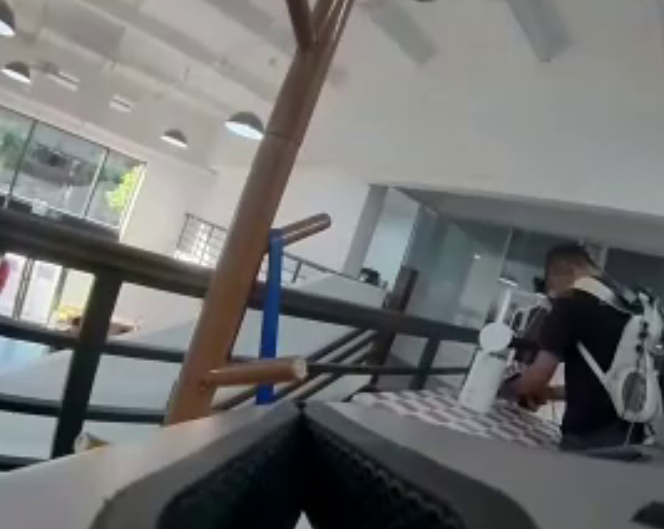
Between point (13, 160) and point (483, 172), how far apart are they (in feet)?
22.576

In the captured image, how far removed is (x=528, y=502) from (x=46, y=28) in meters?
6.648

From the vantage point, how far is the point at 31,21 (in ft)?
12.151

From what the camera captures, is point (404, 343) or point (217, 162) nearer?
point (404, 343)

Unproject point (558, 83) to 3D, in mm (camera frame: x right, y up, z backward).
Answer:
(2261, 1716, -3143)

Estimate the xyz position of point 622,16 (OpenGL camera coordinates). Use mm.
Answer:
(2381, 1888, -2208)

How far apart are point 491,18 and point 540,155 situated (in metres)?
1.358

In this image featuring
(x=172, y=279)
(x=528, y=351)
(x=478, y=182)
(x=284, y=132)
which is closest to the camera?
(x=284, y=132)

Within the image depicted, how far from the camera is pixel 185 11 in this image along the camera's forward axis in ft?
12.401

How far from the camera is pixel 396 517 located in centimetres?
7.1

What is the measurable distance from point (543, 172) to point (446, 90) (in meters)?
1.489

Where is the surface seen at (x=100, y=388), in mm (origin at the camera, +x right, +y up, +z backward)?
(-1496, -857, -2173)

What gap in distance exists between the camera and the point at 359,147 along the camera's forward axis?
15.327 feet

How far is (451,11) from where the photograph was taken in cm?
301.4

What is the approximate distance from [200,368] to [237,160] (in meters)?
6.444

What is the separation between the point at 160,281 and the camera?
802 millimetres

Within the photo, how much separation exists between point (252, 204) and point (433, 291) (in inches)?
223.63

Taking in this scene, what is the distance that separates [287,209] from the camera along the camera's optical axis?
5485mm

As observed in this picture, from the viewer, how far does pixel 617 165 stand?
109.60 inches

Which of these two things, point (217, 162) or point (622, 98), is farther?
point (217, 162)

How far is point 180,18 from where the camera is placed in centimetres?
395.3

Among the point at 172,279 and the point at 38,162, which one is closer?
the point at 172,279

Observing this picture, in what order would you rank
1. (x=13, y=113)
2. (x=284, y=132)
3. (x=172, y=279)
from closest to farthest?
(x=284, y=132) < (x=172, y=279) < (x=13, y=113)
